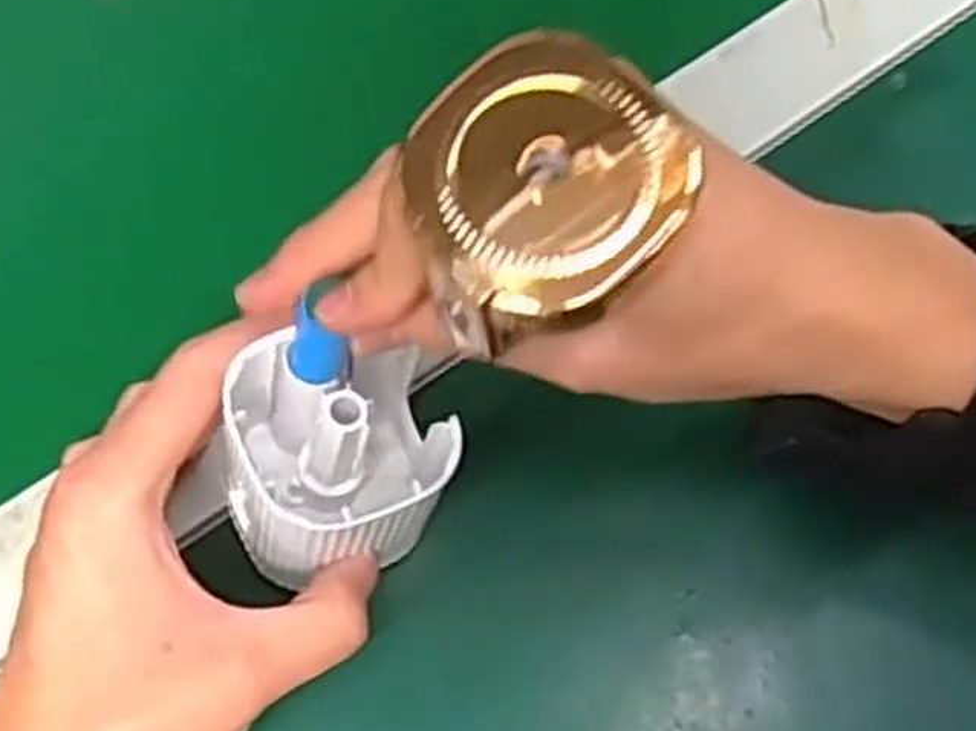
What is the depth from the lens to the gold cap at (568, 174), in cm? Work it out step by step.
Edges: (684, 114), (453, 345)
Real span parallel to the image plane ~ 6.4 cm
Apparent span = sqrt((684 - 453)**2 + (345 - 114)**2) = 327 px
Focal length ~ 1220 px
Depth = focal length * real span / apparent span = 1220 * 6.4 / 327 = 23.9 cm
